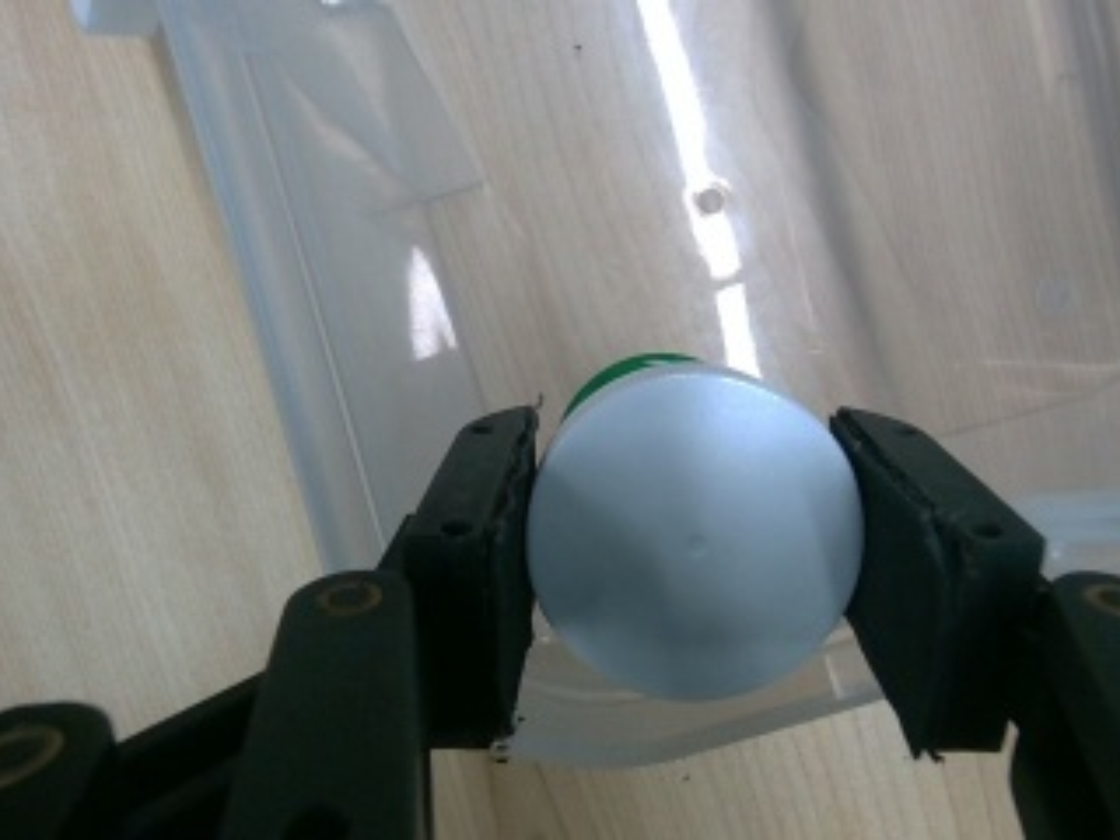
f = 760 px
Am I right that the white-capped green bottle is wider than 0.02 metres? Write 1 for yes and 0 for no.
1
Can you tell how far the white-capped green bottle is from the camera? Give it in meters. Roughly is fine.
0.09 metres
